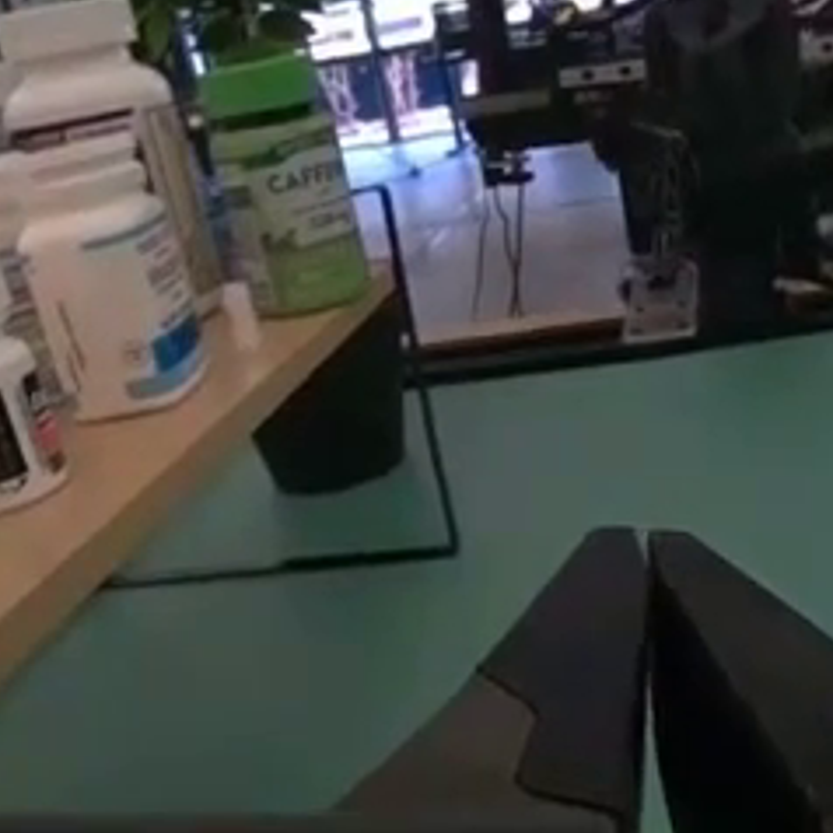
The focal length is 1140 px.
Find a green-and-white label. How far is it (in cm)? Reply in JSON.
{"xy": [295, 225], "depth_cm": 42.8}
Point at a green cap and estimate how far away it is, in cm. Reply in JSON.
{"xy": [257, 85], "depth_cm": 41.7}
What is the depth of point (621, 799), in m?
0.062
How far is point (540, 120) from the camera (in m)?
1.342
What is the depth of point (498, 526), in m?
0.568
